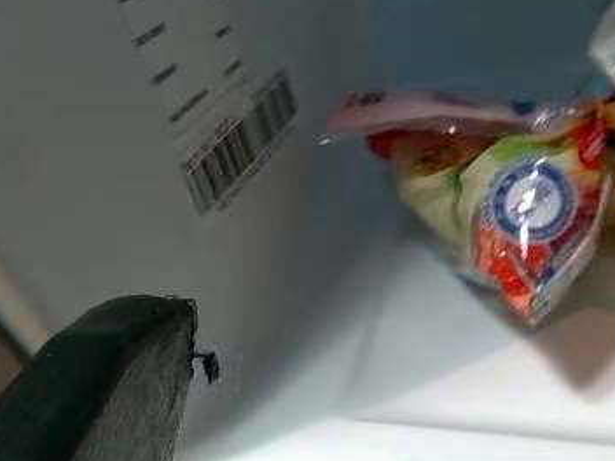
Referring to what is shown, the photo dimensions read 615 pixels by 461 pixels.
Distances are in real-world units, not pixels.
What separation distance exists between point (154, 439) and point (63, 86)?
0.098 metres

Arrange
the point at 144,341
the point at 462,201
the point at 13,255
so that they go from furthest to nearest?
the point at 462,201
the point at 13,255
the point at 144,341

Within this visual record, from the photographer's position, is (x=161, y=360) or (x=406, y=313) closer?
(x=161, y=360)

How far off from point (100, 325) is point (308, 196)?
16.1 centimetres

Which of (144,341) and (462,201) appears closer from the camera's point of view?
(144,341)

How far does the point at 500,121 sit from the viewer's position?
0.618 feet

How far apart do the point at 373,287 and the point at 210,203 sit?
6.1cm

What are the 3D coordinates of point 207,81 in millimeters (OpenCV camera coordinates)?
(-27, -41, 203)

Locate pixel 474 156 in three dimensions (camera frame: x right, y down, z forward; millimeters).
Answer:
(45, -20, 188)

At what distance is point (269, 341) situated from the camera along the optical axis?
216mm

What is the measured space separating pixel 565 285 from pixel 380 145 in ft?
0.261

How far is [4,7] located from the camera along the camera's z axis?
0.147 meters

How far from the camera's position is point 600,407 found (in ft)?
0.563

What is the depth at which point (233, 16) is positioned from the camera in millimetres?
213

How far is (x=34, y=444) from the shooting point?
0.212 ft

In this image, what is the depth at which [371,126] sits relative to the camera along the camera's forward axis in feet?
0.641

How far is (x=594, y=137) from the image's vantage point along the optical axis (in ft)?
0.559

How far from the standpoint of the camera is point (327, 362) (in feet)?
0.700

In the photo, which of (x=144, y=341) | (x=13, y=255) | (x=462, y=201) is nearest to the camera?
(x=144, y=341)

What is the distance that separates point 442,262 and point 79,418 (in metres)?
0.170

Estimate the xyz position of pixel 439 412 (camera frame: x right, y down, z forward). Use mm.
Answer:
(36, 49, 188)

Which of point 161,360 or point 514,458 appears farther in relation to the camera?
point 514,458
